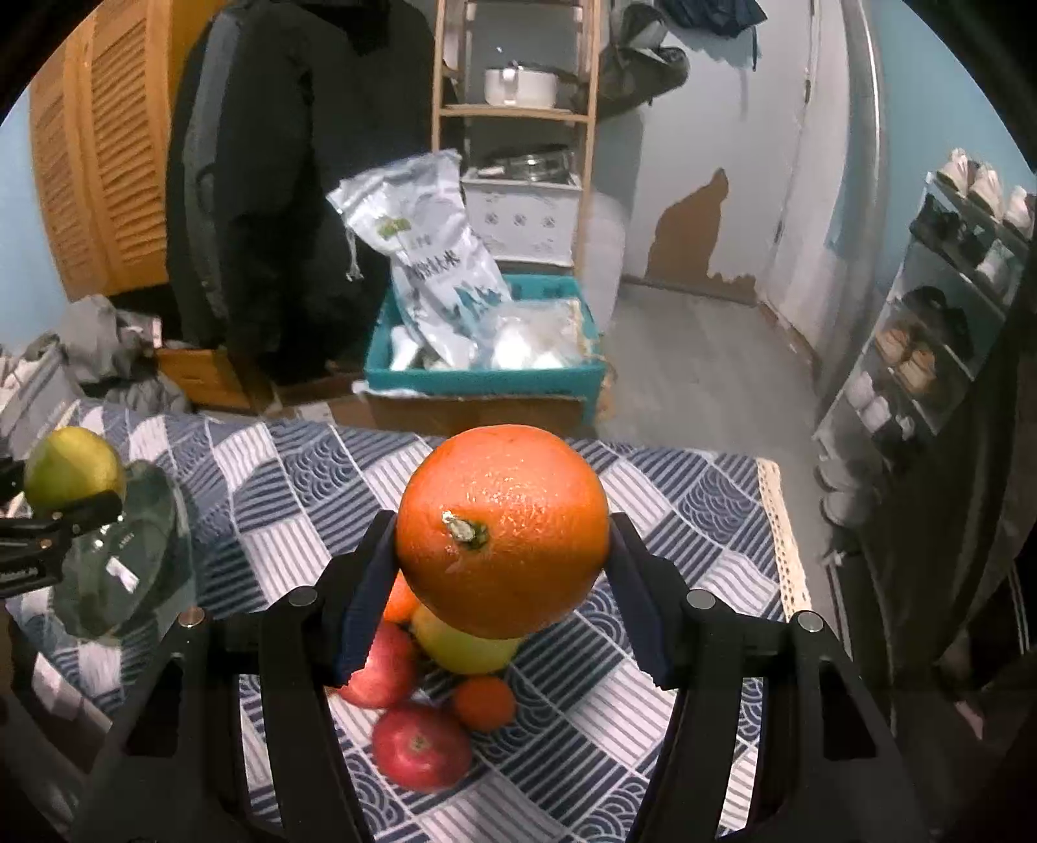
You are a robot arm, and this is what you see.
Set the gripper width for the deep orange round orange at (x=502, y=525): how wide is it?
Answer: around 5.7 cm
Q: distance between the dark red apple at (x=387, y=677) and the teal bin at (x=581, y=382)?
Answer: around 46.0 cm
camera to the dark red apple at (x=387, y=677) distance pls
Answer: around 21.8 cm
